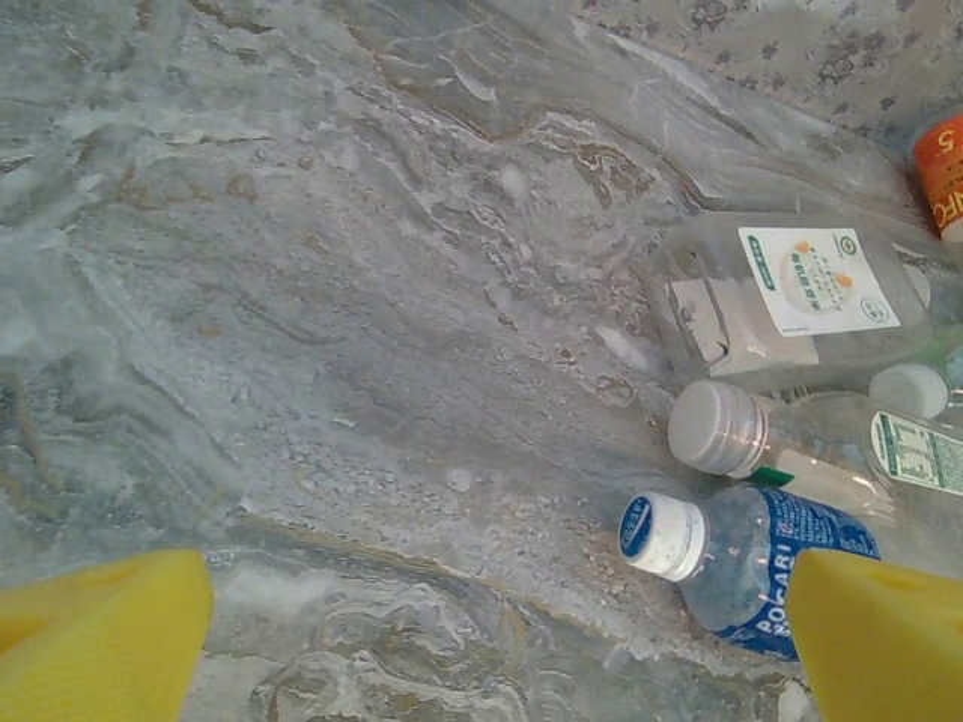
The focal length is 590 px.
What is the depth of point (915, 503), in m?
0.270
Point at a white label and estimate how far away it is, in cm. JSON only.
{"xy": [820, 289], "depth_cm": 29.8}
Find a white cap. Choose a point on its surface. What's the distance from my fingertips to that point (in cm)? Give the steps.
Where the fingertips would meet: at (497, 583), depth ≈ 9.3 cm
White cap: at (664, 527), depth ≈ 22.1 cm
Forward = object depth - fingertip depth = 22.1 - 9.3 = 12.8 cm
Right of the fingertips ≈ 6.4 cm
Down from the fingertips ≈ 2.7 cm
Straight-line distance = √(forward² + right² + down²) = √(12.8² + 6.4² + 2.7²) = 14.6 cm
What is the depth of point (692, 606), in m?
0.242
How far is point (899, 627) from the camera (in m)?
0.069
